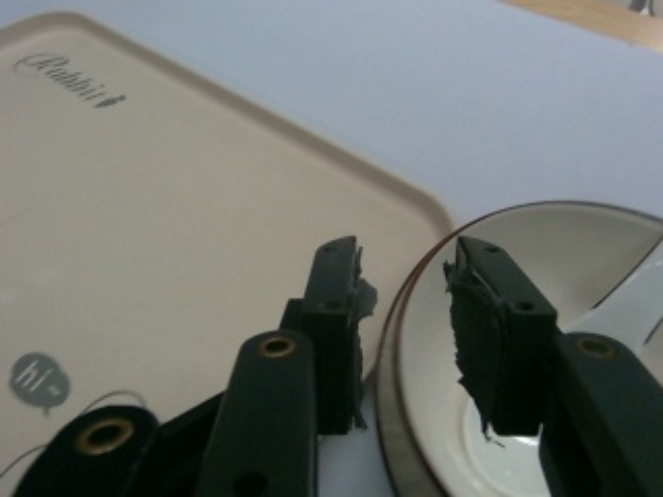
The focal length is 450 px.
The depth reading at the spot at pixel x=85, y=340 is 21cm.
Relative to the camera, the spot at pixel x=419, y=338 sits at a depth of 13cm.
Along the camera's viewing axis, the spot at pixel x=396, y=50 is 34cm out.
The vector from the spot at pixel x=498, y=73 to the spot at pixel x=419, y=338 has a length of 25cm.
